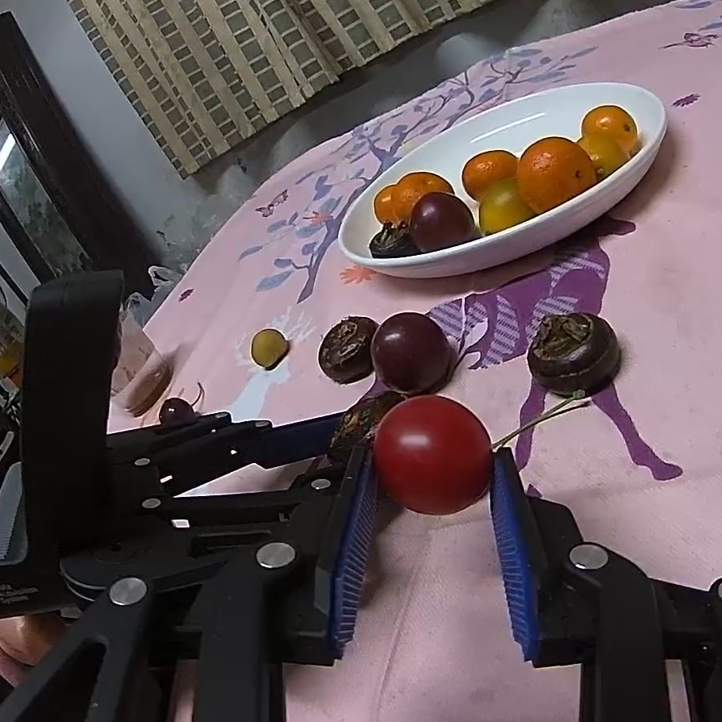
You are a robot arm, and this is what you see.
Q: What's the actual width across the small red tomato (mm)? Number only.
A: 29
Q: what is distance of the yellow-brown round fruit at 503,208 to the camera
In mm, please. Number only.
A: 269
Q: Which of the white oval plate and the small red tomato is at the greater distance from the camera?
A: white oval plate
